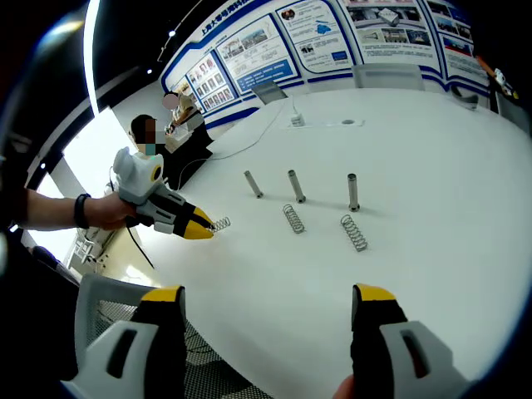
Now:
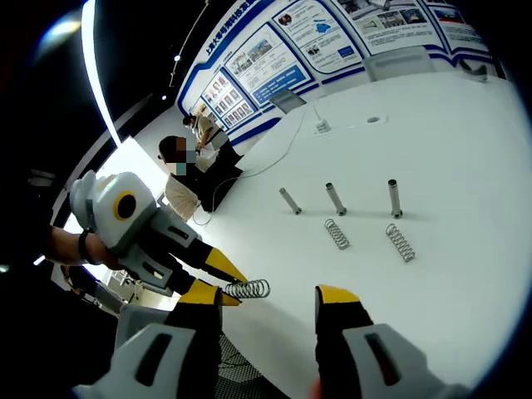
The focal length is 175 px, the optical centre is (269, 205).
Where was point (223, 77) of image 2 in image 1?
[211, 60]
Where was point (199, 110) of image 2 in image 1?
[181, 88]
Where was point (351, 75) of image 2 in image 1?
[338, 78]
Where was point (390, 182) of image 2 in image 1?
[349, 175]
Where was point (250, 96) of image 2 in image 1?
[234, 82]
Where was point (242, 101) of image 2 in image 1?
[224, 86]
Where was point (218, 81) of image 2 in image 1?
[205, 62]
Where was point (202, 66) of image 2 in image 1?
[193, 46]
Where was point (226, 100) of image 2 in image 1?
[209, 83]
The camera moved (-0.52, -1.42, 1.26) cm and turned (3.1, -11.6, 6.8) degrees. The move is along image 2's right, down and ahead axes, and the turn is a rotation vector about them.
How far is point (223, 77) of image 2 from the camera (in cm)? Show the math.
In image 1: (211, 60)
Lens distortion: too large to triangulate
Estimated depth ≈ 237.8 cm
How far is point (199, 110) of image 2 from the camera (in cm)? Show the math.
In image 1: (181, 88)
Lens distortion: too large to triangulate
Estimated depth ≈ 343.8 cm
